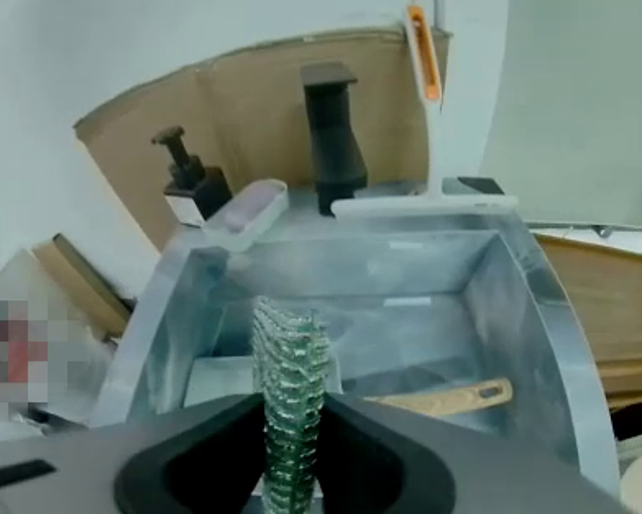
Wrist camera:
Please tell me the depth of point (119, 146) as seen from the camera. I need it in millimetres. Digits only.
347
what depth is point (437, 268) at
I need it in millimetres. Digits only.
340
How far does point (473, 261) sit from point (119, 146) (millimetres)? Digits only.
611
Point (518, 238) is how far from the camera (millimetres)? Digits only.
273
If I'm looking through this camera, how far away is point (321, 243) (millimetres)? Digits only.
312
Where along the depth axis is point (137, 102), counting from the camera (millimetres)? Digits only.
296
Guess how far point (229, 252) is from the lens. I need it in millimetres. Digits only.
326
